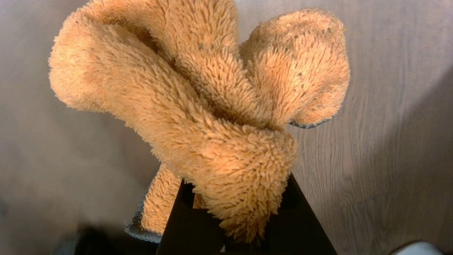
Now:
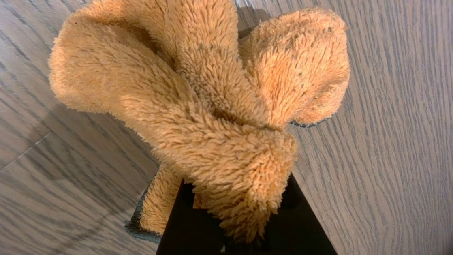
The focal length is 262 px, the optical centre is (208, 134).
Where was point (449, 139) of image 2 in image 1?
[416, 12]
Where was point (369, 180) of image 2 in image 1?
[357, 21]
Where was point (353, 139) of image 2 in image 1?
out of view
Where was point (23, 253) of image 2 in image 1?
out of view
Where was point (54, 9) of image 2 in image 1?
out of view
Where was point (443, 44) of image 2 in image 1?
out of view
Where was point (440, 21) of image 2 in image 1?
out of view
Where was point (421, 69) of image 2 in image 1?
out of view
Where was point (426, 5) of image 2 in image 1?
out of view
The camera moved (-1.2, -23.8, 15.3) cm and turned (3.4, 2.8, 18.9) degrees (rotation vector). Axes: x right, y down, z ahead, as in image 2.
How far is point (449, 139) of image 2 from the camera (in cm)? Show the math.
In image 1: (416, 12)
Lens distortion: too large to triangulate
Estimated depth ≈ 23.3 cm
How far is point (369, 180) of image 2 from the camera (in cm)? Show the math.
In image 1: (357, 21)
Lens distortion: small
With the camera's turn undone = (357, 21) rotated by (-3.4, -2.8, -18.9) degrees = (297, 3)
Shift in y = 3 − 180 = -177 px
Pixels from centre = 3 − 134 = -131 px
Depth = (focal length × move down − pixels from centre × move ahead) ÷ shift = (262 × (-23.8) − (-131) × 15.3) ÷ (-177) = (-6235.6 − (-2004.3)) ÷ (-177) = -4231.3 ÷ (-177) = 23.9 cm
